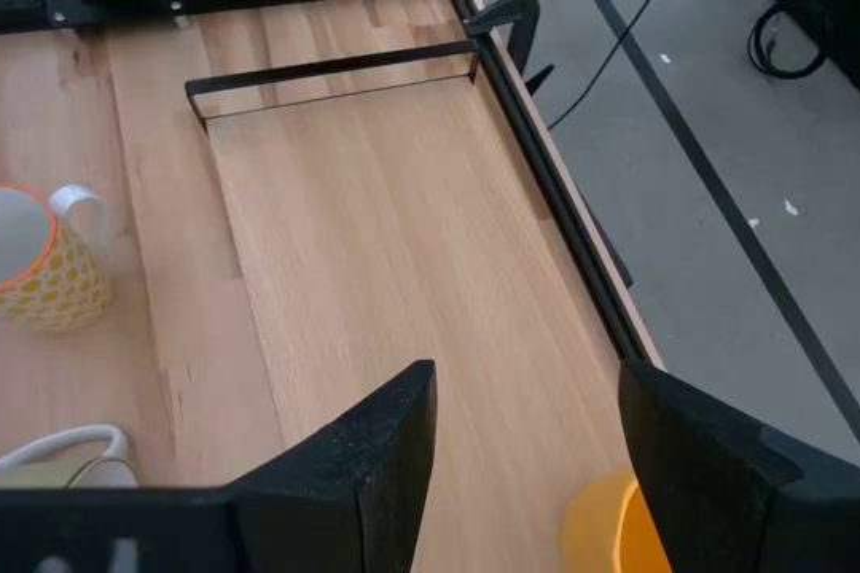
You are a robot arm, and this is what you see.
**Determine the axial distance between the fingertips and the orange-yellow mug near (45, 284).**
237 mm

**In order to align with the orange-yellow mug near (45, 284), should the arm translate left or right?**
Left

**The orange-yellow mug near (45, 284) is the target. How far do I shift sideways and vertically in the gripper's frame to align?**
314 mm left, 64 mm down

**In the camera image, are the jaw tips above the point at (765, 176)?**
No

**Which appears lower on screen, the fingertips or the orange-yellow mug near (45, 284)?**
The fingertips

